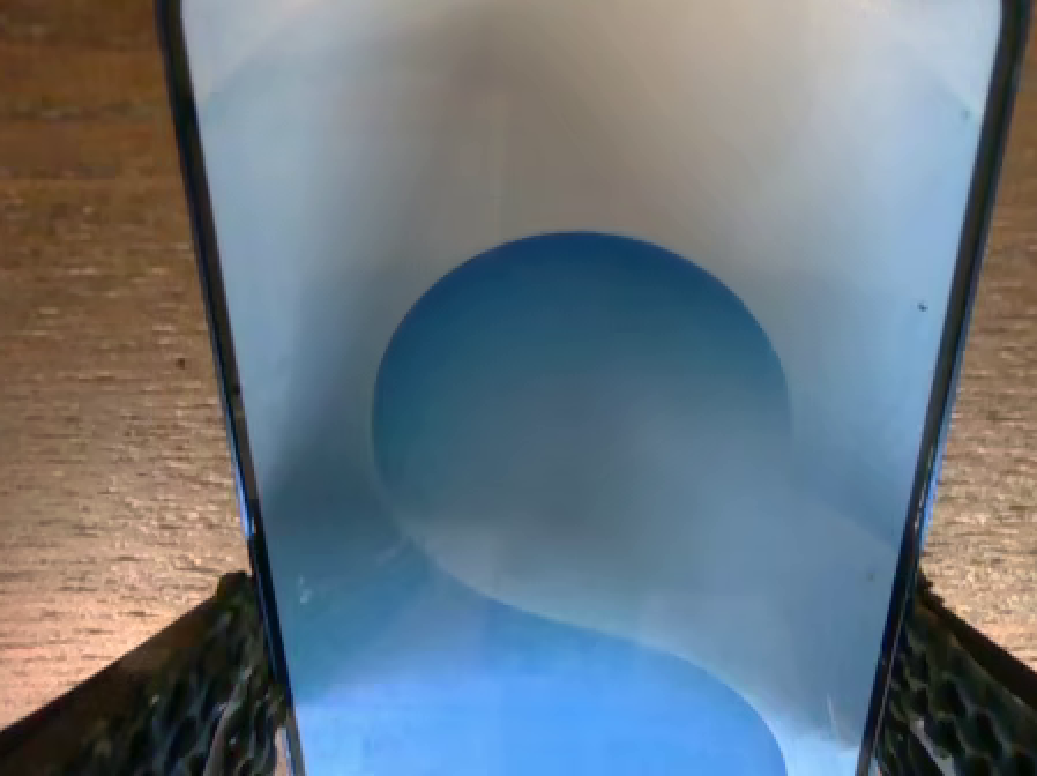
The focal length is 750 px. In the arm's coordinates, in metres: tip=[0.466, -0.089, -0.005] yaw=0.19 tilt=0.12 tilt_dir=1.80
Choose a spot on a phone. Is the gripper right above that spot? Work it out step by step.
Phone: pixel (592, 174)
Where the gripper would land: (589, 626)
Error right in the image ≈ 0.000 m
Error up in the image ≈ 0.057 m
Image right, in the arm's axes = (cos(yaw), sin(yaw)) = (cos(0.19), sin(0.19)) = (0.982, 0.189)
Image up, in the arm's axes = (-sin(yaw), cos(yaw)) = (-0.189, 0.982)
Move = error right · image right + error up · image up = 0.000 · (0.982, 0.189) + 0.057 · (-0.189, 0.982) = (-0.011, 0.056) m
Goal = tip + move = (0.466, -0.089) + (-0.011, 0.056) = (0.455, -0.033) m
Distance to move = √((-0.011)² + 0.056²) = 0.057 m
Lined up (within 0.02 m)? 0.057 ≥ 0.02, so no
